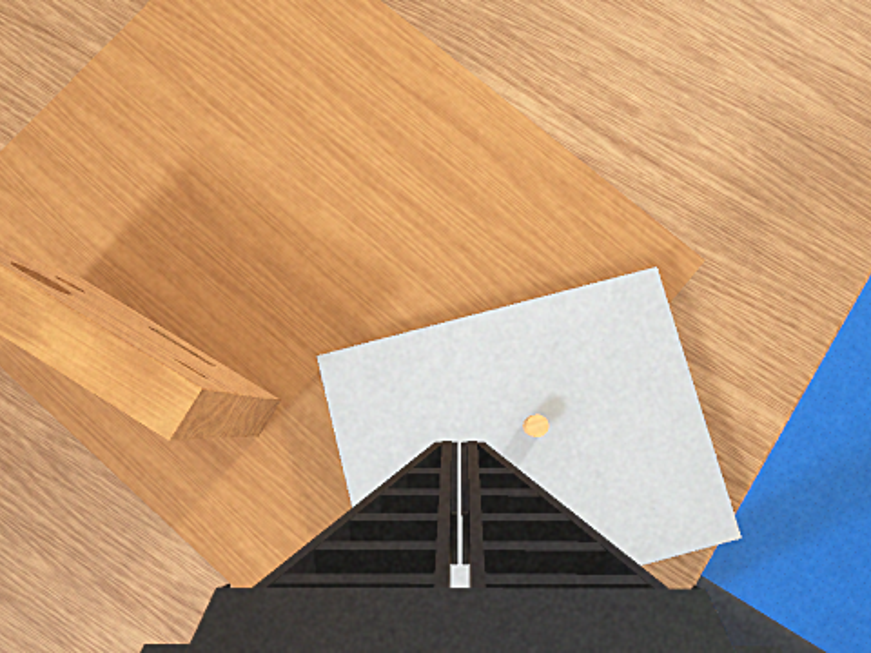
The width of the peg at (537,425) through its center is 1.1 cm.
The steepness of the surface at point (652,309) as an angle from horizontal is 0°.
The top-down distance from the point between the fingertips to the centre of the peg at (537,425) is 4.0 cm.
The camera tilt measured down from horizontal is 82°.
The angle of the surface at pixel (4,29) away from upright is 90°.
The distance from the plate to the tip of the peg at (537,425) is 2.0 cm.
